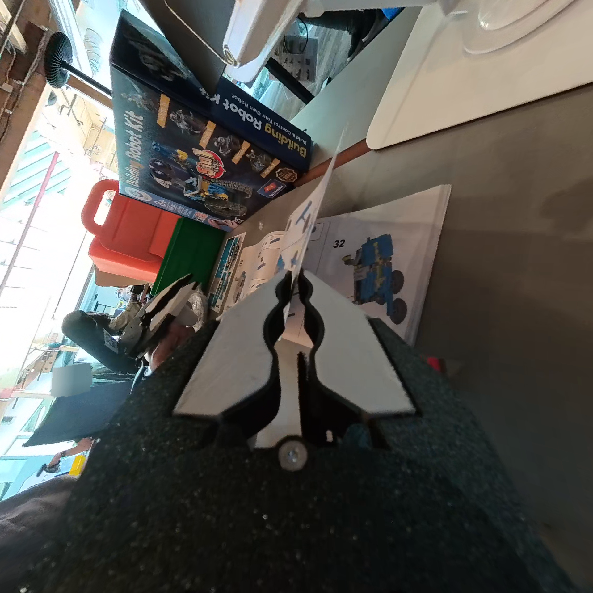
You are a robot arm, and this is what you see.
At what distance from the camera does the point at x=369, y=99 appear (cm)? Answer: Approximately 27.1 cm.
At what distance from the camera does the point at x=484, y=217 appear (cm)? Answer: Approximately 13.5 cm.
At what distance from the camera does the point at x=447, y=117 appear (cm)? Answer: Approximately 17.2 cm.
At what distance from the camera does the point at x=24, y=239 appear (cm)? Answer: Approximately 445.8 cm.
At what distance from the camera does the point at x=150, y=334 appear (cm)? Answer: Approximately 38.3 cm.
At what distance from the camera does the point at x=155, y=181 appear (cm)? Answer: Approximately 41.9 cm.
